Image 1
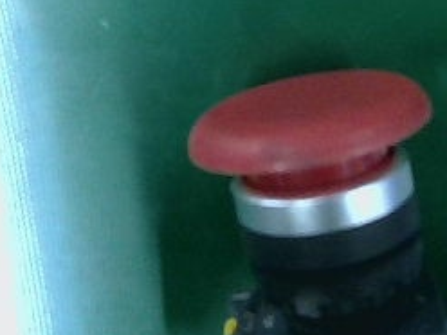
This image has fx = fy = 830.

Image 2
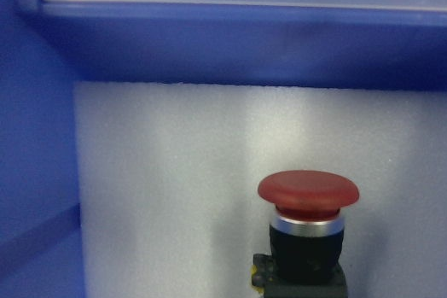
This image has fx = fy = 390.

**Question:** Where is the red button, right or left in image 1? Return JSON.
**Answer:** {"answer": "right"}

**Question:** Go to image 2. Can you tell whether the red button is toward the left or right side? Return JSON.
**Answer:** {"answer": "right"}

